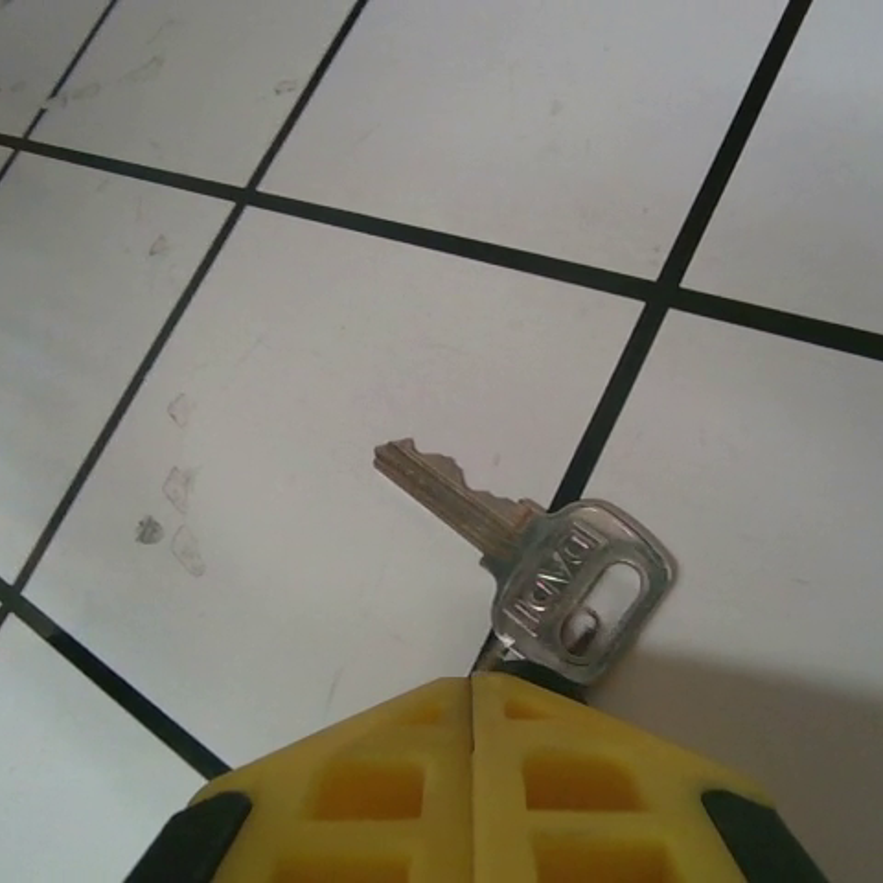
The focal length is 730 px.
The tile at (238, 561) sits 2.3 inches from the gripper's fingertips.
